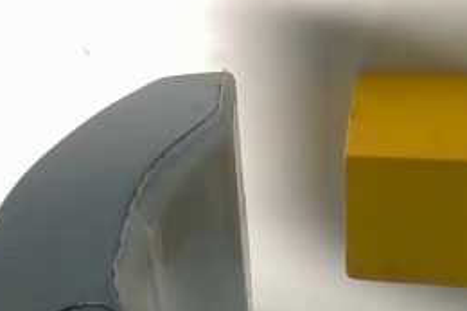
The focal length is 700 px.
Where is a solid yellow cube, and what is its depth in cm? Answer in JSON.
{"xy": [435, 144], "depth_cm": 16.1}
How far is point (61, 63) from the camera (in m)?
0.212
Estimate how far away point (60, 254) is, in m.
0.082
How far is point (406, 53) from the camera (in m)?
0.185
